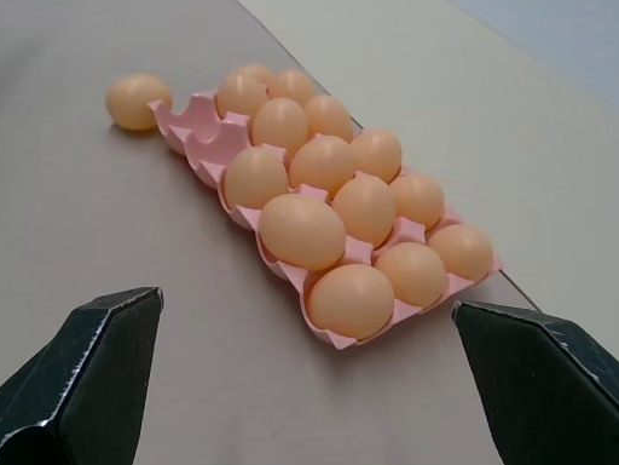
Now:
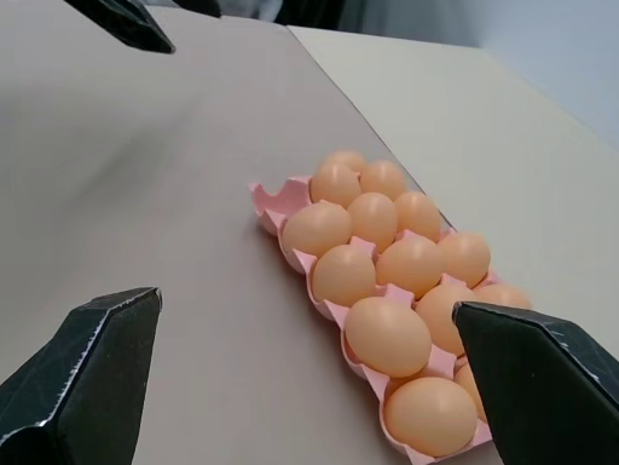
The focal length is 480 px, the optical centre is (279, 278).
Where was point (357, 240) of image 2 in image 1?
[267, 147]
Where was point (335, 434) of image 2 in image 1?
[261, 334]
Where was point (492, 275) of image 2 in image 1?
[404, 168]
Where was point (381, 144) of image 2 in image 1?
[291, 60]
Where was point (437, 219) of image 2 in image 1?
[346, 120]
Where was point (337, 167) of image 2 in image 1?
[243, 80]
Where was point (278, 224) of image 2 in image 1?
[184, 139]
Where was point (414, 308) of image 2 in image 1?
[328, 203]
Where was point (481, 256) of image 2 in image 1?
[393, 152]
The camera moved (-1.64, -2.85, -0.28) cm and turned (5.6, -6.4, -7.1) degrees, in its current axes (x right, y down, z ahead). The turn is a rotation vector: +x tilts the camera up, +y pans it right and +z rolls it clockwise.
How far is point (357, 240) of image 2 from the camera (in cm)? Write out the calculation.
In image 1: (267, 147)
Lens distortion: small
With the camera's turn undone = (267, 147) rotated by (-5.6, 6.4, 7.1) degrees = (333, 198)
Parallax in y = 198 - 240 = -42 px
Pixels from centre = 198 - 278 = -80 px
Depth = (focal length * move down - pixels from centre * move ahead) / parallax = (480 * (-2.85) - (-80) * (-0.28)) / (-42) = (-1368 - 22.4) / (-42) = -1390.4 / (-42) = 33.1 cm
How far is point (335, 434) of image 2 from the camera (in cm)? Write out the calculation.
In image 1: (261, 334)
Lens distortion: small
With the camera's turn undone = (261, 334) rotated by (-5.6, 6.4, 7.1) degrees = (305, 383)
Parallax in y = 383 - 434 = -51 px
Pixels from centre = 383 - 278 = 105 px
Depth = (focal length * move down - pixels from centre * move ahead) / parallax = (480 * (-2.85) - 105 * (-0.28)) / (-51) = (-1368 - (-29.4)) / (-51) = -1338.6 / (-51) = 26.2 cm
